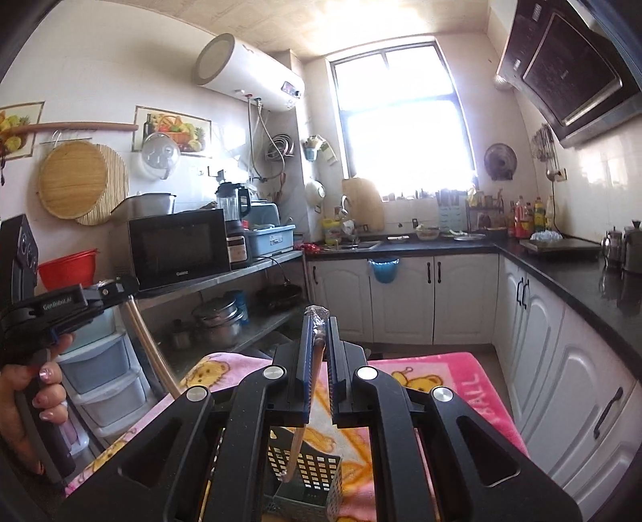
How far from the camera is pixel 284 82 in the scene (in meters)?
1.462

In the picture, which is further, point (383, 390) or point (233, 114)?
point (233, 114)

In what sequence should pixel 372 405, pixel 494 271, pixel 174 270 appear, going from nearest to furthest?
pixel 372 405, pixel 174 270, pixel 494 271

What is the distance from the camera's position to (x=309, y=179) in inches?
77.22

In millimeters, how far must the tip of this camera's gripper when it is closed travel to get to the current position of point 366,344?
1644

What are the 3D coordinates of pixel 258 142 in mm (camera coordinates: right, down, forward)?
(-477, -961, 1746)

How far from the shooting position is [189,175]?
126.8 cm

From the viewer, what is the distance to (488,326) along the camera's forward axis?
1.234 meters

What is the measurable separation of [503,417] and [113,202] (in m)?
1.534

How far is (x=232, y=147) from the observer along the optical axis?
1.570 m

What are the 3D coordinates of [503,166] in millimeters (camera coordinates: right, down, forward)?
(1425, -748, 1388)

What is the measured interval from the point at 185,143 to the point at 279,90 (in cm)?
80.3

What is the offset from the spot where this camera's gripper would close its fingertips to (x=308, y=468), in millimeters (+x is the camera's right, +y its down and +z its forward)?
(-15, 233, 112)

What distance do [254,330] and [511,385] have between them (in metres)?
1.356

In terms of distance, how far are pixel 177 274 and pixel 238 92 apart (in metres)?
1.320

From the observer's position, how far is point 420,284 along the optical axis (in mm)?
1388

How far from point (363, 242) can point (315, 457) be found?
168.5 cm

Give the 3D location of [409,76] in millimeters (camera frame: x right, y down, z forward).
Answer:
(850, -1756, 1694)

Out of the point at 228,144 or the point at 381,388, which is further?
the point at 228,144

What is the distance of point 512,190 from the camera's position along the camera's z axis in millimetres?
1390

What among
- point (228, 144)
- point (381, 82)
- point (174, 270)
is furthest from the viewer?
point (381, 82)

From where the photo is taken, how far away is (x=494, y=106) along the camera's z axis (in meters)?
1.315

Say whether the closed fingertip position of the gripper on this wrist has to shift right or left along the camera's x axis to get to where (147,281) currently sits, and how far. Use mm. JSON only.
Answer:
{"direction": "left", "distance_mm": 613}

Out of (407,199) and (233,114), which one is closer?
(233,114)

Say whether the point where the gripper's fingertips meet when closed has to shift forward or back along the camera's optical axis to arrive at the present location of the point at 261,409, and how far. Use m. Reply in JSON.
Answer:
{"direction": "back", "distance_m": 0.067}

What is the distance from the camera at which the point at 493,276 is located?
46.16 inches

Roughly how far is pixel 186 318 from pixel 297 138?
157.1 centimetres
